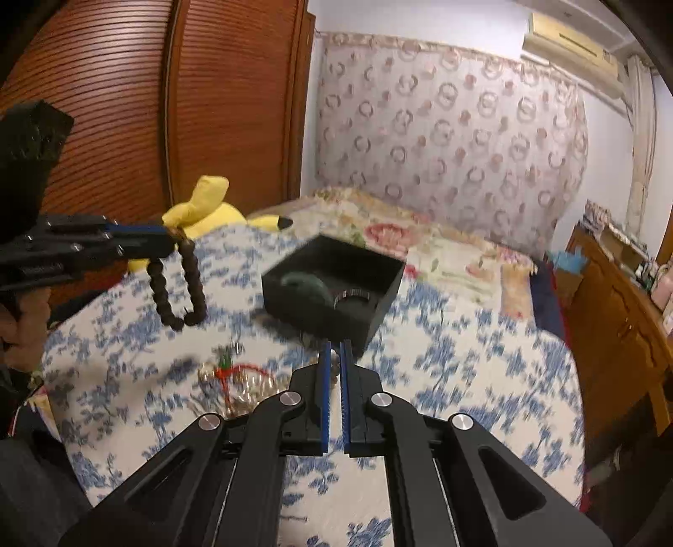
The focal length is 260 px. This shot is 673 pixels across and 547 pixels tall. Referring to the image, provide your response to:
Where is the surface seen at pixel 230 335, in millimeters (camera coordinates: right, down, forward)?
(-118, 58, 273)

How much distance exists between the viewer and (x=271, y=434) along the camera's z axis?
0.063 metres

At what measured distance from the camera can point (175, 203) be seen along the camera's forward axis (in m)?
0.817

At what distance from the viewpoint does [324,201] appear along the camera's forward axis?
1358 mm

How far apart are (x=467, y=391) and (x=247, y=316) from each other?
266 millimetres

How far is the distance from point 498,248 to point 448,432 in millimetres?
1462

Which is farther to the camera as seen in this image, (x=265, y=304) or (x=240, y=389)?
(x=265, y=304)

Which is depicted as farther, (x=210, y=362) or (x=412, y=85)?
(x=412, y=85)

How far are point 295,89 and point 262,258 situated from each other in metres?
1.218

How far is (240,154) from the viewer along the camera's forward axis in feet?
3.349

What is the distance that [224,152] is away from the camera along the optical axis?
0.937m

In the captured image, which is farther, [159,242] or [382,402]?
[159,242]

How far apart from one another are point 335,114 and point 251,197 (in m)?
1.354

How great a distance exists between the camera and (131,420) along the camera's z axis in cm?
16.6

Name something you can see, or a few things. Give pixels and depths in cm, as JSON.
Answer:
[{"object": "open black box", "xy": [337, 286], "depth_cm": 36.1}]

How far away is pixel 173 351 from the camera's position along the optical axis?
24.2 cm

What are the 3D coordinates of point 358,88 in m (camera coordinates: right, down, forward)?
(0.193, -1.641, 1.726)

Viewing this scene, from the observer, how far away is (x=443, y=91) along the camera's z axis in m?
1.453
